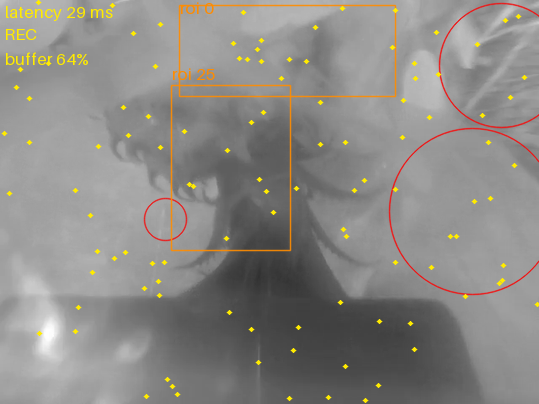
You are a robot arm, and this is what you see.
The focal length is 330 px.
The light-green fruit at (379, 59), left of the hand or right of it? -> For the light-green fruit at (379, 59), it's right.
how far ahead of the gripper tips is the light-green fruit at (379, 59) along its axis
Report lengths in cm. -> About 13.4 cm along the axis.
